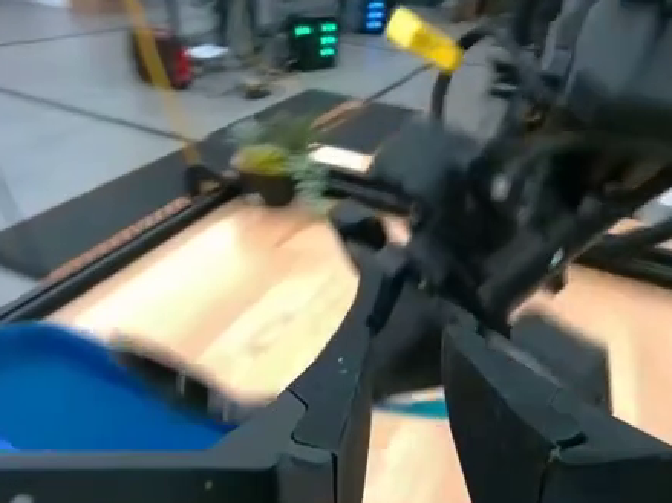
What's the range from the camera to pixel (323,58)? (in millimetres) The camera is 4766 millimetres from pixel (323,58).
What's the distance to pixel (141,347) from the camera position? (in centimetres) The camera is 43.1 centimetres from pixel (141,347).
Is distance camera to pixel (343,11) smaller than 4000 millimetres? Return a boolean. false
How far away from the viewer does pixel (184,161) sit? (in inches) The camera is 111.5 inches from pixel (184,161).
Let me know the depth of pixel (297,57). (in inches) Around 183.8 inches.
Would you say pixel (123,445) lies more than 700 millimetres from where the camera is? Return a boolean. false
